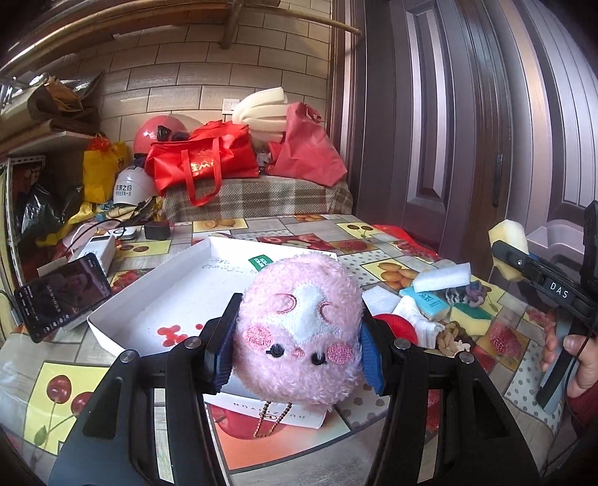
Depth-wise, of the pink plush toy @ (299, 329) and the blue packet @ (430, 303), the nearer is the pink plush toy.
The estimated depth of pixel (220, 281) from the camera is 355 mm.
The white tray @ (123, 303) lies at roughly 222 mm from the camera.
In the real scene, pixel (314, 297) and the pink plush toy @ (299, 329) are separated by 15 mm, point to point.
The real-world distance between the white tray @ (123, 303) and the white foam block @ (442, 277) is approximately 433 mm.
